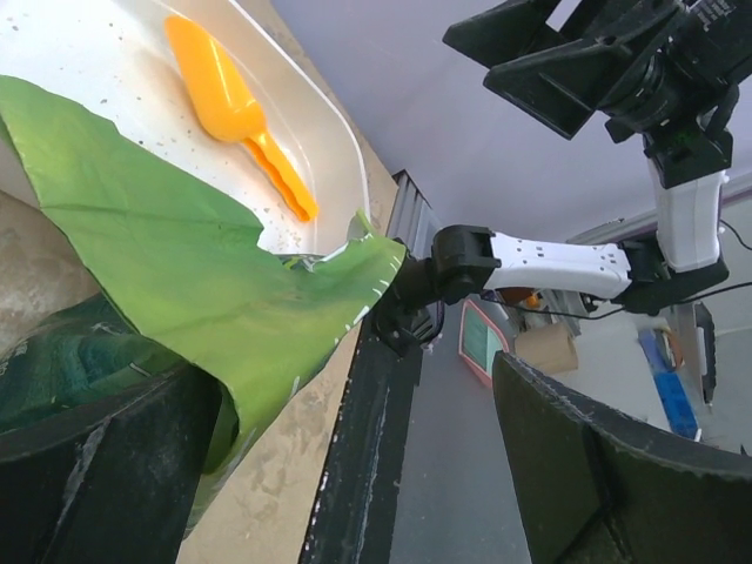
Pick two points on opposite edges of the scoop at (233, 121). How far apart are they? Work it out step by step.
Physical size: about 5.4 cm
Opposite edges: (212, 135), (260, 105)
Size in pixels = sqrt((260 - 212)^2 + (135 - 105)^2) = 57 px
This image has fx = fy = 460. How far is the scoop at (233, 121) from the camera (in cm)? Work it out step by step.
Depth = focal length * physical size / size in pixels = 460 * 5.4 / 57 = 43.6 cm
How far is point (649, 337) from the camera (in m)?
2.785
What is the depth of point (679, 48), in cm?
34.9
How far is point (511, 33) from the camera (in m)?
0.360
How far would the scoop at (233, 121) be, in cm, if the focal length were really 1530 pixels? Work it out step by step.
Depth = focal length * physical size / size in pixels = 1530 * 5.4 / 57 = 144.9 cm
